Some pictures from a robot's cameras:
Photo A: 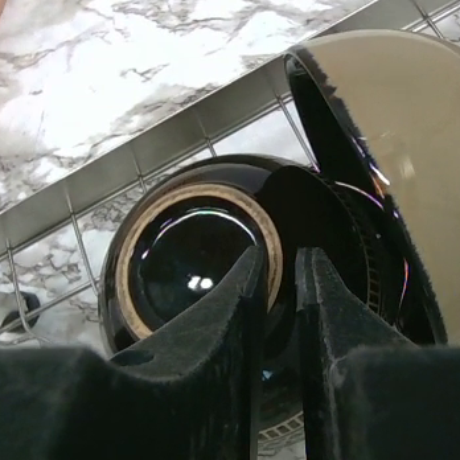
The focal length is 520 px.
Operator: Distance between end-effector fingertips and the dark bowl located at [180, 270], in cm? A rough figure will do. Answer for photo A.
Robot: 3 cm
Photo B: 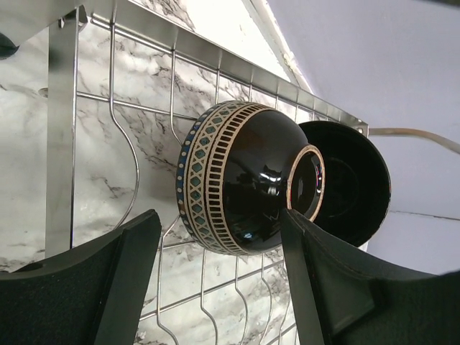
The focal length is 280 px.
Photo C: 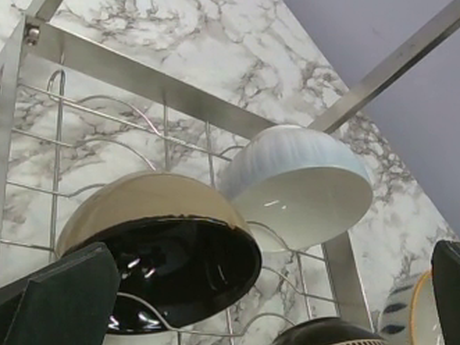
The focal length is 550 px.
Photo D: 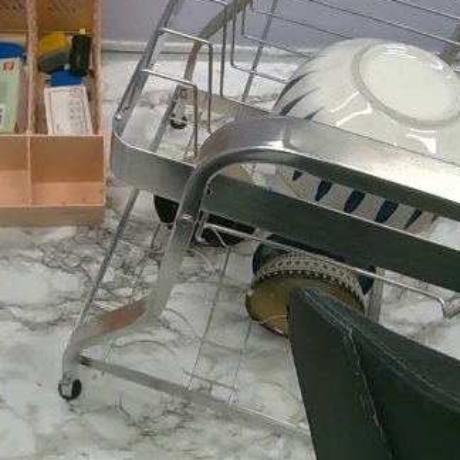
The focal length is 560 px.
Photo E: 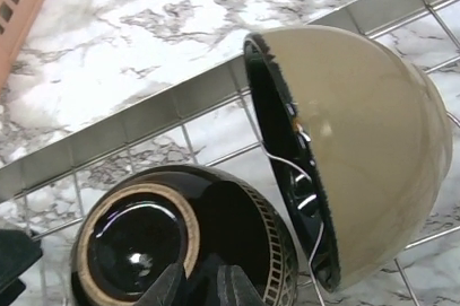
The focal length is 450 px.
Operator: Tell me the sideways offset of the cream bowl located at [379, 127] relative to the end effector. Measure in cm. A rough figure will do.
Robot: right 6 cm
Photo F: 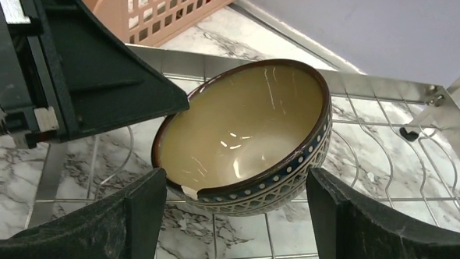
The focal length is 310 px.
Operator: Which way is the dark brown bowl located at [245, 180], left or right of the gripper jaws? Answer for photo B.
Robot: right
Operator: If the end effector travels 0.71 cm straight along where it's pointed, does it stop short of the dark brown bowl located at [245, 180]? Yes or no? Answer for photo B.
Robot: yes
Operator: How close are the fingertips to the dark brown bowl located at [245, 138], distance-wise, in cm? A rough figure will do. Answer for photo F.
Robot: 7 cm
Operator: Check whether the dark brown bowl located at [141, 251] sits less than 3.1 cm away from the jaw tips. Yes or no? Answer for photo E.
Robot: no
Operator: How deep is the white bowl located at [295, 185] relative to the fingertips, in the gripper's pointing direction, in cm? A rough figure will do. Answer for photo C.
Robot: 16 cm
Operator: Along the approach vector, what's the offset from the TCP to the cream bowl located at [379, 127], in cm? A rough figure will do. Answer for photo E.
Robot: 3 cm
